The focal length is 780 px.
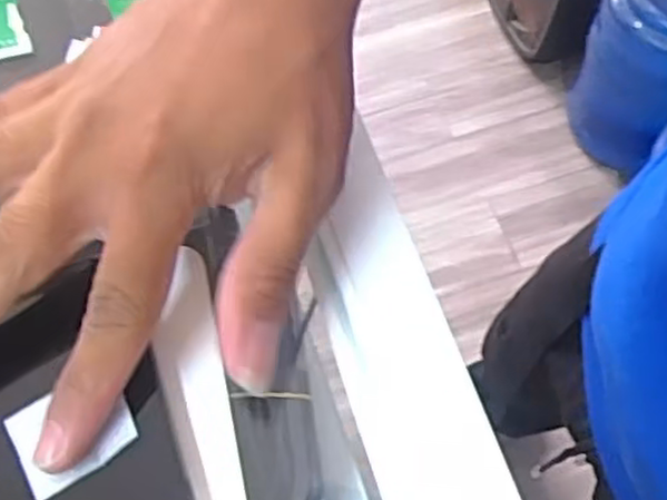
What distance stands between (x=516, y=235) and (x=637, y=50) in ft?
1.238

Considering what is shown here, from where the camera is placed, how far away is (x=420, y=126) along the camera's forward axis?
1527 millimetres

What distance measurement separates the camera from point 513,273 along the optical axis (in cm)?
142.0

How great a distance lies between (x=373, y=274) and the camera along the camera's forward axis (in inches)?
10.58

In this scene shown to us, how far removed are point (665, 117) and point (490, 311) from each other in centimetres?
43.2

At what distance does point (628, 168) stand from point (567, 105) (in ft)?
0.675

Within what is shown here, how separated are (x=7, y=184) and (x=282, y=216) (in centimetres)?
8.5

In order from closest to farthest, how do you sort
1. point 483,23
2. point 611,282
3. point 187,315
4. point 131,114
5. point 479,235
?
point 131,114
point 187,315
point 611,282
point 479,235
point 483,23

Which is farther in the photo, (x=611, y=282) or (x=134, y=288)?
(x=611, y=282)

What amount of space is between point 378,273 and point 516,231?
3.990ft

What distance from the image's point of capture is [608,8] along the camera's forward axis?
4.186 ft

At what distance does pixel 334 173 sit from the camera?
240 millimetres

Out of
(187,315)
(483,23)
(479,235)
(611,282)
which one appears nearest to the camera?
(187,315)

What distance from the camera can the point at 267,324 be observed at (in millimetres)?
234

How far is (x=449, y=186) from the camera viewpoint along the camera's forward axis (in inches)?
57.81

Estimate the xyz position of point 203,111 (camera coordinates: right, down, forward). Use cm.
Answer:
(-3.8, -4.0, 22.5)

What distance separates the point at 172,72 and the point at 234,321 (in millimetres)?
75

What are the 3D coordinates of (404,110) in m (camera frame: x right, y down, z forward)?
(0.141, -0.275, 1.543)

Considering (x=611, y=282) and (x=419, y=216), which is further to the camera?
(x=419, y=216)

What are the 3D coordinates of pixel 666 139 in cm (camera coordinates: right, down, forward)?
(55.2, -18.3, 130.1)

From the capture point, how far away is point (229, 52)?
0.230 meters

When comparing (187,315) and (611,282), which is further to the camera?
(611,282)

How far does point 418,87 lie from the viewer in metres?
1.570
